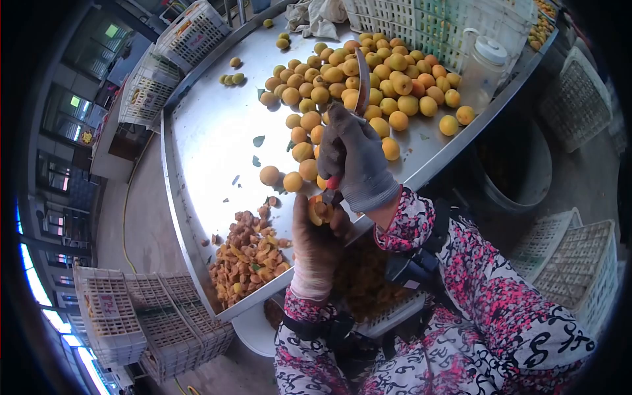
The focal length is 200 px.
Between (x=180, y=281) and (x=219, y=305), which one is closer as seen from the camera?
(x=219, y=305)

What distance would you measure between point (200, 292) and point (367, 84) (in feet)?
1.835

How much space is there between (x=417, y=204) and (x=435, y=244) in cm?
5.4

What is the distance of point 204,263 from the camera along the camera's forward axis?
1.553 ft

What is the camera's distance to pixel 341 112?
0.586 feet

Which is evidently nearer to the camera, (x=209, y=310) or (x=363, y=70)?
(x=363, y=70)

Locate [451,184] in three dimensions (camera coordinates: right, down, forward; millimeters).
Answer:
(380, -42, 533)

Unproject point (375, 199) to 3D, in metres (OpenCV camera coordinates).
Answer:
(0.051, 0.001, 0.208)

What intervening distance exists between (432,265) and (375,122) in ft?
0.942

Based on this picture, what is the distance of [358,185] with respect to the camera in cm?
20.6

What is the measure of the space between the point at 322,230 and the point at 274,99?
1.320ft

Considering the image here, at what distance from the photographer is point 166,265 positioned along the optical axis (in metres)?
1.096

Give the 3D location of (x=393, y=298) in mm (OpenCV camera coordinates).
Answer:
(203, 303, 533)

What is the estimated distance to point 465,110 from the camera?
0.319 metres

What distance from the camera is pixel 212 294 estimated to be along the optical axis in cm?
44.2

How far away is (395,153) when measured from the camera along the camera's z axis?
366mm

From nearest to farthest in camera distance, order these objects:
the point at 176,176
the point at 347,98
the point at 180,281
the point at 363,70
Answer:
the point at 363,70, the point at 347,98, the point at 176,176, the point at 180,281

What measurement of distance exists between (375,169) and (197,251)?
551mm

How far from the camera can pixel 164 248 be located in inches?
43.37

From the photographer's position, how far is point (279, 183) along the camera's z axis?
1.469 feet

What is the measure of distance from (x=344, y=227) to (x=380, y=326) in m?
0.366

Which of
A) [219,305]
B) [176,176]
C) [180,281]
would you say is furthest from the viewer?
[180,281]

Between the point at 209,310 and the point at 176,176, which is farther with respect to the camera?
the point at 176,176
